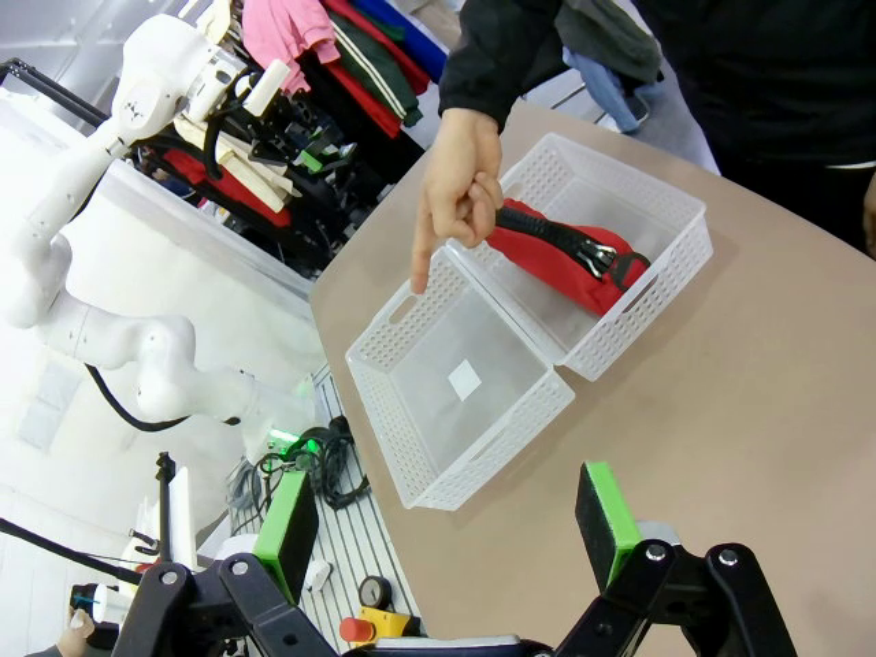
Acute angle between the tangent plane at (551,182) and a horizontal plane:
82°
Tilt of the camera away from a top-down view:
52°
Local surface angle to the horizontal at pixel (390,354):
78°
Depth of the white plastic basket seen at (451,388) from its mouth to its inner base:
2.8 inches
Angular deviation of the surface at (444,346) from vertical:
89°
